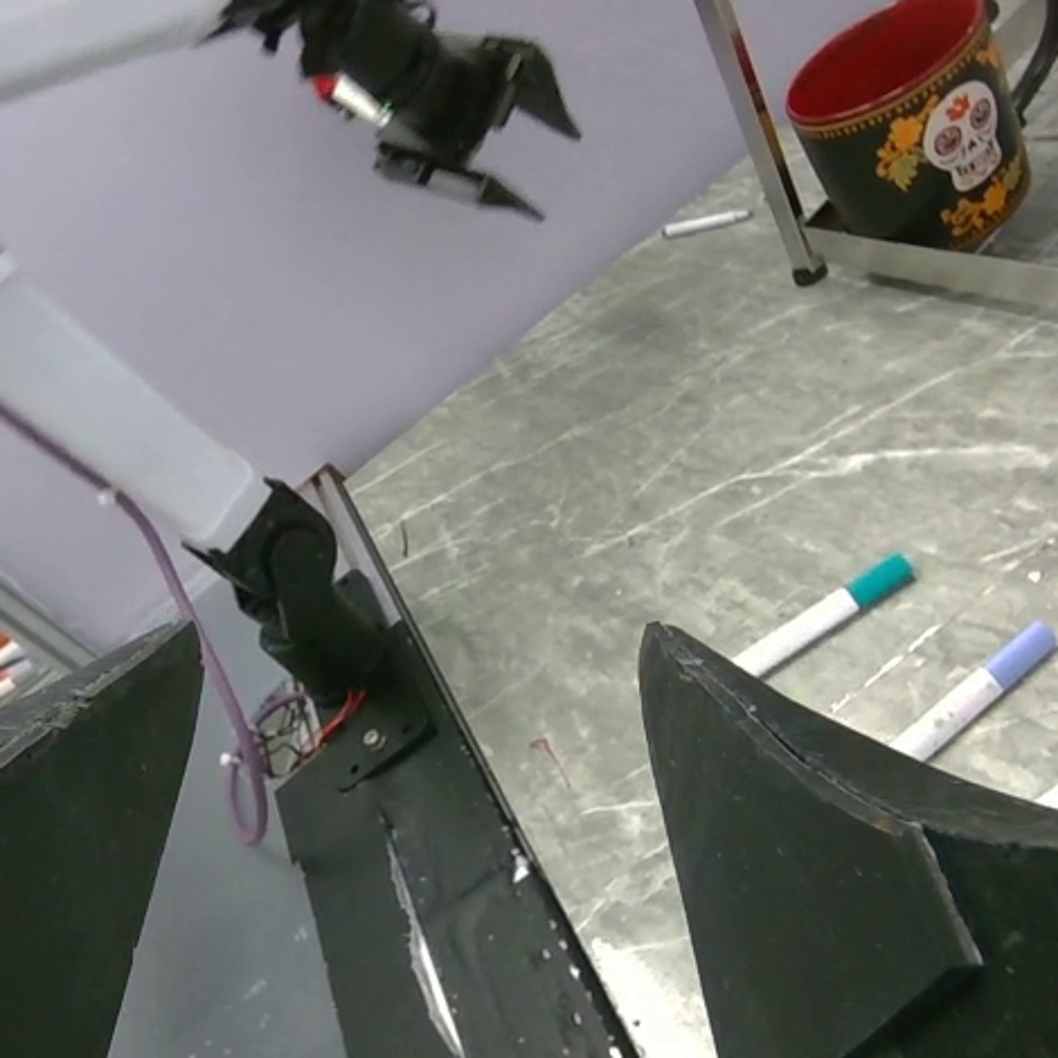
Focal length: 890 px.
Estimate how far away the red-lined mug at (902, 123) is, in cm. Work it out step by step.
Real size: about 12.1 cm
Edges: (793, 123), (1020, 123)
Size in pixels = 1020 - 793 = 227 px
Distance from the camera = focal length * real size / size in pixels = 890 * 12.1 / 227 = 47.4 cm
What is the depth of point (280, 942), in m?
0.48
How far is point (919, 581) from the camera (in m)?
0.41
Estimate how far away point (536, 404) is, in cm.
72.0
